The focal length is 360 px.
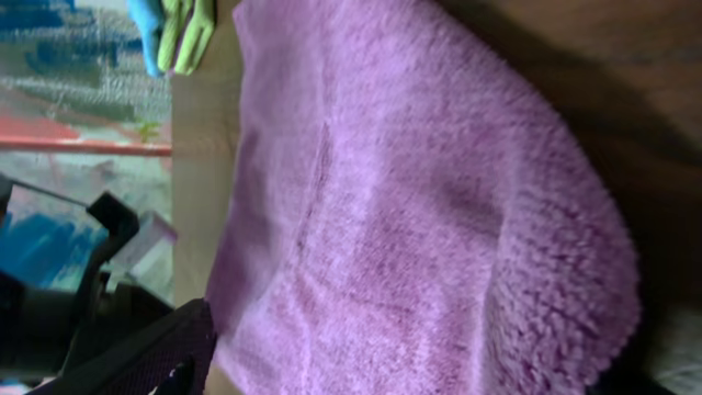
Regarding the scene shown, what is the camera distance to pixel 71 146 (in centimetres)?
96.6

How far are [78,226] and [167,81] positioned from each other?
488 mm

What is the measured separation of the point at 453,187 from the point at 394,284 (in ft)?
0.151

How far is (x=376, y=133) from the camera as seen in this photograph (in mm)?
145

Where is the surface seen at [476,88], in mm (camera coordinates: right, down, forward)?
(37, -31, 103)

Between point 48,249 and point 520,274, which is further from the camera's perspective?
point 48,249

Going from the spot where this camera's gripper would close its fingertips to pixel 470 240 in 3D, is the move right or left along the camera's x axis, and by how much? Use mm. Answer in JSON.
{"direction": "right", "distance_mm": 37}

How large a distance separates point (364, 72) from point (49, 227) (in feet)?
3.856

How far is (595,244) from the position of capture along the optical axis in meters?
0.073

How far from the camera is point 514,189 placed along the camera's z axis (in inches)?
3.51

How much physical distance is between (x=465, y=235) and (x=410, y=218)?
0.024 meters

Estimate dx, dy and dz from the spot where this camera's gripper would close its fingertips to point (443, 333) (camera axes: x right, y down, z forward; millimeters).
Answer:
(31, 9, 19)

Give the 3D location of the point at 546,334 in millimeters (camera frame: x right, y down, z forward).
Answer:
(41, 28, 72)

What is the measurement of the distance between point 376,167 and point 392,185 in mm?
13

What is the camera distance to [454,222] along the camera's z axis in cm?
11.2

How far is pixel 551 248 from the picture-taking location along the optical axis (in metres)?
0.077

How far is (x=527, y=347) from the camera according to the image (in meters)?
0.075

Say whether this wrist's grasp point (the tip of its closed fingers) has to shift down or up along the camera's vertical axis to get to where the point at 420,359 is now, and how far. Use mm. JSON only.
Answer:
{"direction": "down", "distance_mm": 21}

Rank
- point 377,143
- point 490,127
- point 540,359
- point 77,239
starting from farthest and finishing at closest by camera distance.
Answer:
1. point 77,239
2. point 377,143
3. point 490,127
4. point 540,359

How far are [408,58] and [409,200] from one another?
50 mm

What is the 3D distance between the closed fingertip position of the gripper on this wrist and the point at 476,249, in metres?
0.044

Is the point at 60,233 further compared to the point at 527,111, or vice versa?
the point at 60,233

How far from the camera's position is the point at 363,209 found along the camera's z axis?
15.1 cm

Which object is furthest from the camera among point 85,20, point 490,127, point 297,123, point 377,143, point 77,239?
point 77,239

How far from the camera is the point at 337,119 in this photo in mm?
173

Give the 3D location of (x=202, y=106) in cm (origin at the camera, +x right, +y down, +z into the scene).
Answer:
(-20.4, -12.5, 49.7)

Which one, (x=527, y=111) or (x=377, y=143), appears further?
(x=377, y=143)
